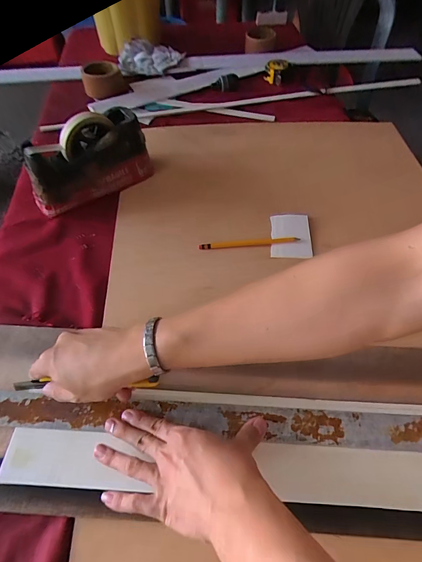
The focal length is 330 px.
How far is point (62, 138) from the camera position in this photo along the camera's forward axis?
0.51m

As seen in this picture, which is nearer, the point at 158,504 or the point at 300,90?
the point at 158,504

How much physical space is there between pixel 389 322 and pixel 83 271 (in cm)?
42.3

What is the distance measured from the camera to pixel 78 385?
0.31 m

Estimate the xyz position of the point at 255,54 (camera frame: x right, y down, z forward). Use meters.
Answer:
(0.119, -0.606, 0.885)

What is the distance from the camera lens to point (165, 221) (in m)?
0.55

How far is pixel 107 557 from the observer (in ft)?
1.02

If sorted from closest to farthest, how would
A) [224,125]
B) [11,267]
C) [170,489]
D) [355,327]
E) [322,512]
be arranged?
[355,327], [170,489], [322,512], [11,267], [224,125]

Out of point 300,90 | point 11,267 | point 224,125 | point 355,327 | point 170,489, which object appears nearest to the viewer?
point 355,327

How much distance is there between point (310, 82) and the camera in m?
0.99

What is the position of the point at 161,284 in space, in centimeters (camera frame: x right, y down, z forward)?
(-7.4, 0.5, 49.7)

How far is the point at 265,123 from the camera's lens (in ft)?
2.39

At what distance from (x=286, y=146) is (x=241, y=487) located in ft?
2.18

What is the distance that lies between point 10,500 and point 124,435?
0.12 metres

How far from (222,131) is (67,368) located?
570 mm

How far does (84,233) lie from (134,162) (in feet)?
0.51

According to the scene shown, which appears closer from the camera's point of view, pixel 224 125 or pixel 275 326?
pixel 275 326

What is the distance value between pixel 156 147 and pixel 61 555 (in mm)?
640

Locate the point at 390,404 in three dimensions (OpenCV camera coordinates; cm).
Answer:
(20.6, 14.2, 38.1)

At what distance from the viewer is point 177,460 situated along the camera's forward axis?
0.953 ft

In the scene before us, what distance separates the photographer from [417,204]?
92.7cm

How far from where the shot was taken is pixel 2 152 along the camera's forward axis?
1974 mm
